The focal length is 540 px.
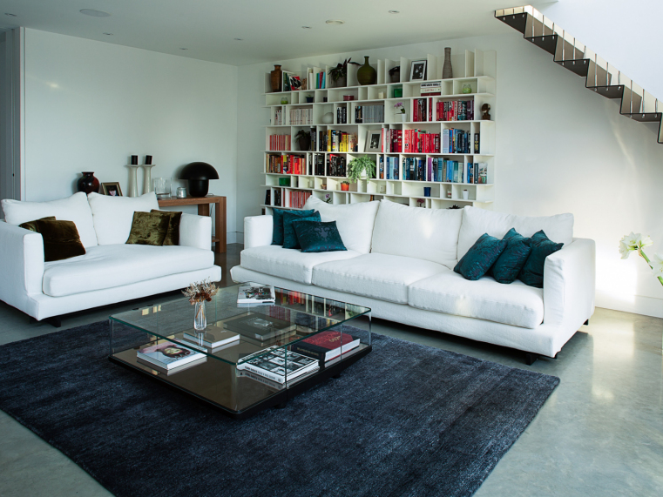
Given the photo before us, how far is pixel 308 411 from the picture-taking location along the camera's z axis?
2806 millimetres

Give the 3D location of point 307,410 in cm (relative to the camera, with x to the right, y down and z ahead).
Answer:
(-12, 84, 282)

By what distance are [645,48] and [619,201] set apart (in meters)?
1.40

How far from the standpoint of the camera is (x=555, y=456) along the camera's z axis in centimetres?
239

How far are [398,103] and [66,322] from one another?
4068 millimetres

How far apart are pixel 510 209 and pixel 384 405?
339 centimetres

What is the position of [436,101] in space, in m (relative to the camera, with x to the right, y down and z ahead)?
(1.11, -1.56, 5.75)

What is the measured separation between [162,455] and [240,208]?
6.03 m

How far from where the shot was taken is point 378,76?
20.4ft

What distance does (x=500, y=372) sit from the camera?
10.9 feet

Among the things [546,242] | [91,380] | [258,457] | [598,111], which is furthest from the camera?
[598,111]

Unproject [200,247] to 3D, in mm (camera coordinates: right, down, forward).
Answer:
(-1233, -8, 5154)

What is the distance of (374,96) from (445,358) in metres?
3.76

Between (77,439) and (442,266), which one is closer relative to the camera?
(77,439)

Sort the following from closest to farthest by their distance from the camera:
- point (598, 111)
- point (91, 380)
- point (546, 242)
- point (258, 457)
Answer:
point (258, 457), point (91, 380), point (546, 242), point (598, 111)

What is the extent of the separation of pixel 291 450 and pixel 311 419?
31 centimetres

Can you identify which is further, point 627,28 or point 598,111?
point 598,111

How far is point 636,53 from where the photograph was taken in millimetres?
4004

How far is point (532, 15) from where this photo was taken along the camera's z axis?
4.62 meters

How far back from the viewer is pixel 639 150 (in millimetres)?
4687

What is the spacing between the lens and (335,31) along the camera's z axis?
5641 millimetres

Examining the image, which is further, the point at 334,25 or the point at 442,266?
the point at 334,25

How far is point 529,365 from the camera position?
11.4 ft
